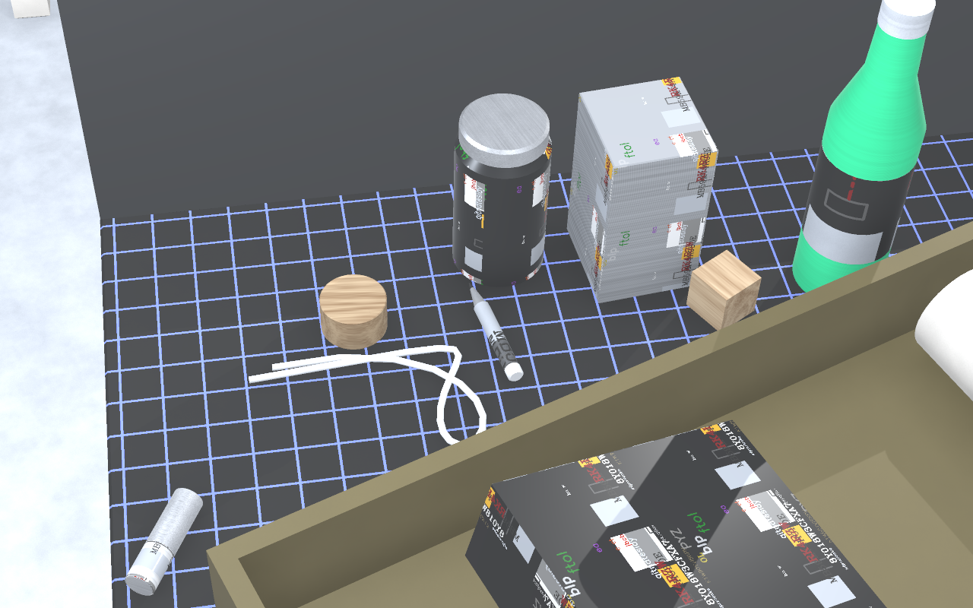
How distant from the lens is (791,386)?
1.082 metres

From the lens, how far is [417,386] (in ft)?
3.533

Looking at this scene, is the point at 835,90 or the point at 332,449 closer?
the point at 332,449

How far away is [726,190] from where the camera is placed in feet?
3.951

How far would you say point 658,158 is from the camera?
104.2 cm

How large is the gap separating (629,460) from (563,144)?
433mm

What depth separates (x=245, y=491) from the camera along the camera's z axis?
40.12 inches

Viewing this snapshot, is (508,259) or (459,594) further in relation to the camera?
(508,259)

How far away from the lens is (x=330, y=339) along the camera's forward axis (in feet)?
3.596

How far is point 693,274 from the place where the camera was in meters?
1.107

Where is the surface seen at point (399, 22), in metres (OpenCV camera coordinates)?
(-0.062, -0.199, 1.204)

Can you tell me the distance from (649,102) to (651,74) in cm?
21.2

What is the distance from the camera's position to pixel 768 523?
3.061 feet

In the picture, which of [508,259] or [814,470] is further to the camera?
[508,259]

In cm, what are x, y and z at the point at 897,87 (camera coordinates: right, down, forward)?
(24.4, -12.9, 101.0)

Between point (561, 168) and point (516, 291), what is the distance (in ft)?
0.759

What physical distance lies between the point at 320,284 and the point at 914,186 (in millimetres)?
429
